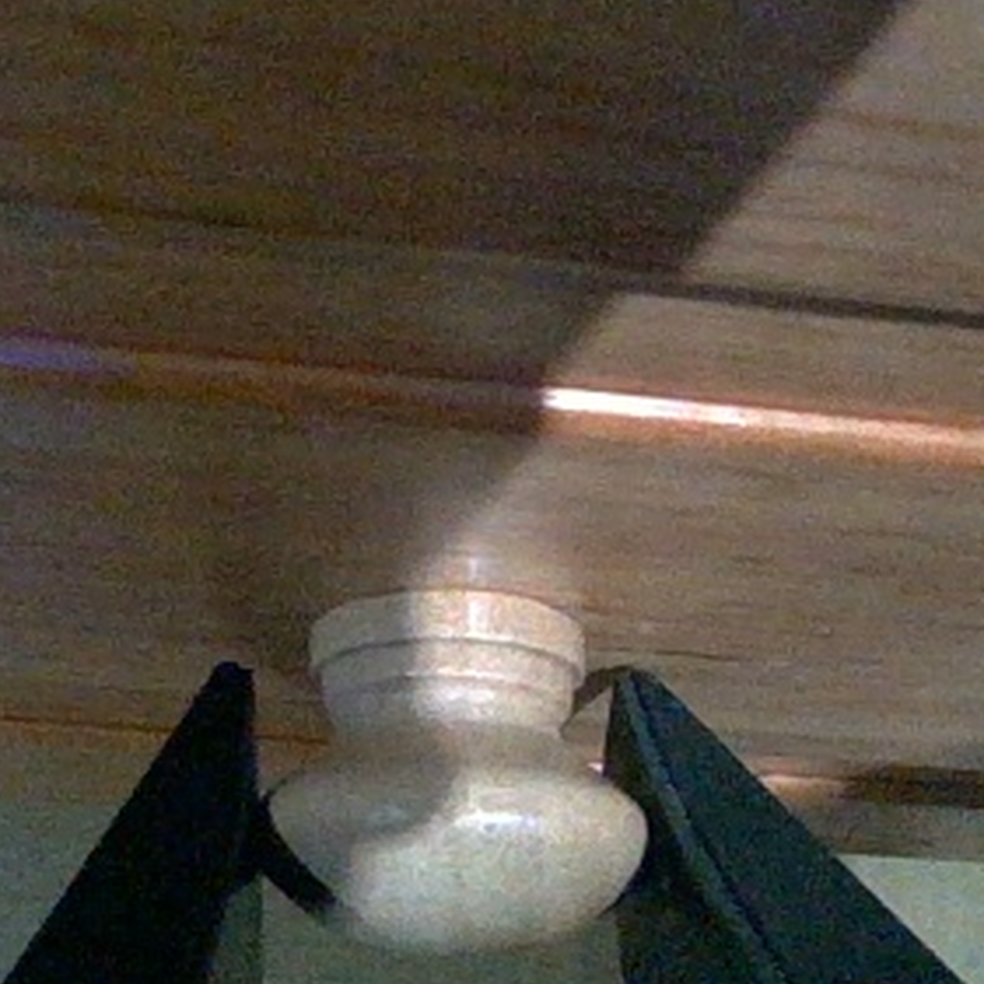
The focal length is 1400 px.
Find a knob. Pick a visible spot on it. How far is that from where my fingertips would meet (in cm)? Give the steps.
Where the fingertips would meet: at (426, 724), depth: about 10.2 cm
Knob: at (449, 782), depth: about 7.7 cm
Ahead = object depth - fingertip depth = 7.7 - 10.2 = -2.5 cm
Right of the fingertips: about -0.1 cm
Down from the fingertips: about -0.2 cm
Straight-line distance = sqrt(ahead^2 + right^2 + down^2) = sqrt((-2.5)^2 + (-0.1)^2 + (-0.2)^2) = 2.5 cm
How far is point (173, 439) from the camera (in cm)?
7.2
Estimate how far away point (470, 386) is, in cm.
6.8
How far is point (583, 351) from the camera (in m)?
0.066
